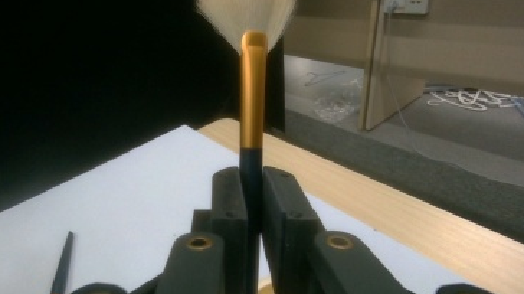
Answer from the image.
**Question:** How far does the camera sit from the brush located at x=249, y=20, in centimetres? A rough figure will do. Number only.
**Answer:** 9

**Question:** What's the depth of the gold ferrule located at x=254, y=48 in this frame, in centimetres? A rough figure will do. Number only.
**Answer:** 8

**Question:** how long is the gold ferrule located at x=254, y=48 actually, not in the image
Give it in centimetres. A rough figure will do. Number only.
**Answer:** 3

